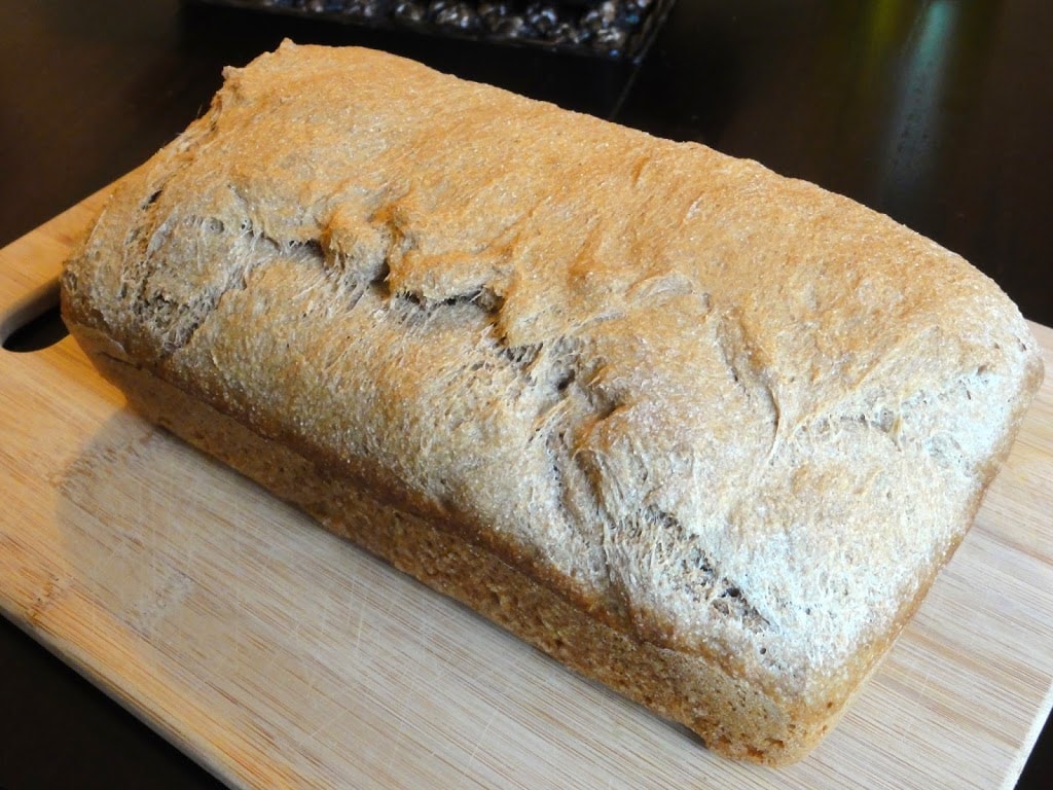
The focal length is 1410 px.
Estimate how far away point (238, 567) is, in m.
0.358
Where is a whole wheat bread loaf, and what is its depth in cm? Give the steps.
Position in the image: (564, 376)
Edge pixels: (114, 200), (961, 531)
Size in the image = √((961 − 114)² + (531 − 200)²) = 909 px
Real size ≈ 20.5 cm
Depth = focal length × real size ÷ size in the image = 1410 × 20.5 ÷ 909 = 31.8 cm
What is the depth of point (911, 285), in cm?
31.4
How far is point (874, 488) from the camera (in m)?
0.295
